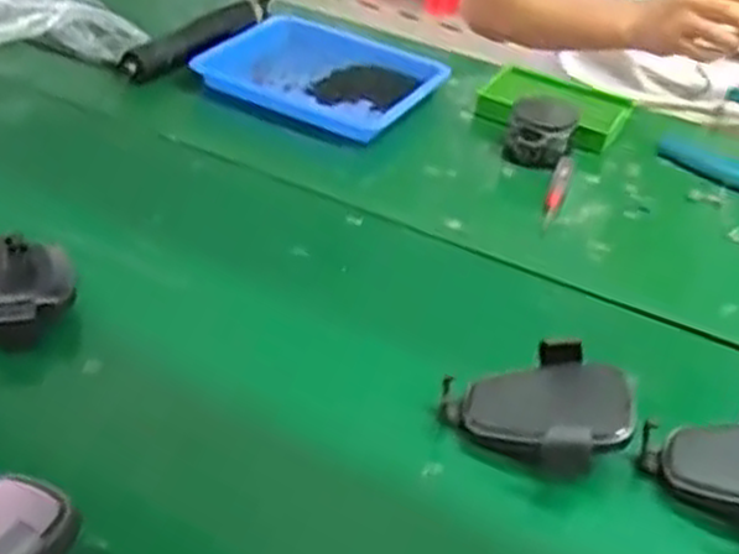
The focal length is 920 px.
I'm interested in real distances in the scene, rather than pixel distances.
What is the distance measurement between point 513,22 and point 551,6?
0.058 metres

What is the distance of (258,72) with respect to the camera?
0.976 metres

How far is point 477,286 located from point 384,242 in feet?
0.281

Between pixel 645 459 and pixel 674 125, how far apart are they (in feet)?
1.616

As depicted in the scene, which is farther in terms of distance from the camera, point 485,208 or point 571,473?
point 485,208

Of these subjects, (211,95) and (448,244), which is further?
(211,95)

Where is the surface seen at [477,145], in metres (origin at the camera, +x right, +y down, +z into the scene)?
(0.104, -0.127, 0.890)

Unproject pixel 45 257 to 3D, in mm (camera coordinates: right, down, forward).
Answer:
(-219, -13, 626)

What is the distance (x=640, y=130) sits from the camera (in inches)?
37.10

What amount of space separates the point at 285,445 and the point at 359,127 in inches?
15.94

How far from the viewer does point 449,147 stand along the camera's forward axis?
884mm

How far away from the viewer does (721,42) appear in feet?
3.066

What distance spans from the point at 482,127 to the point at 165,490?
1.741 ft

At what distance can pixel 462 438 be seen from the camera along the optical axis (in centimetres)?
58.1

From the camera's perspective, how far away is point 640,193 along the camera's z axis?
0.843 metres

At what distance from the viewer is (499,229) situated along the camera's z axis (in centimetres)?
77.8

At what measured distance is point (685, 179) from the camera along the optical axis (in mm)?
871

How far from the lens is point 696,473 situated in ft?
1.828

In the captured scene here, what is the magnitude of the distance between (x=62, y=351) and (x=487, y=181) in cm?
41.4

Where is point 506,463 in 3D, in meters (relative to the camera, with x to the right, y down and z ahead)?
(0.085, 0.115, 0.569)

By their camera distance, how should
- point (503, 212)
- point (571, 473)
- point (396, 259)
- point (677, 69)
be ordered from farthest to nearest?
point (677, 69) > point (503, 212) > point (396, 259) > point (571, 473)

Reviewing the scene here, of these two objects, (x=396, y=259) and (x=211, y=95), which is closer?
(x=396, y=259)

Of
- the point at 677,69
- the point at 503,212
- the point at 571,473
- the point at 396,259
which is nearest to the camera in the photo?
the point at 571,473
